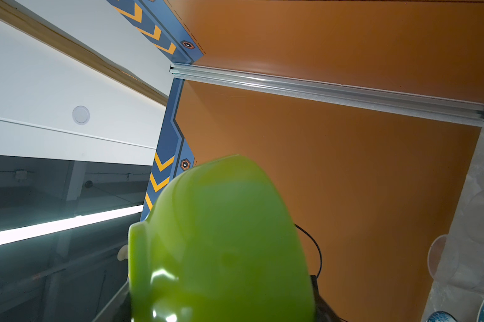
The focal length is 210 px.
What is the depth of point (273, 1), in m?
0.402
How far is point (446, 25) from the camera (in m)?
0.348
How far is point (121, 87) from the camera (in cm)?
190.0
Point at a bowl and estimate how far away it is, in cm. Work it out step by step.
Location: (217, 246)
Edge pixels: (128, 260), (305, 257)
Size in pixels = sqrt((305 - 128)**2 + (260 - 257)**2) = 177 px
Actual size ~ 6.5 cm
Distance = focal length * actual size / size in pixels = 210 * 6.5 / 177 = 7.7 cm
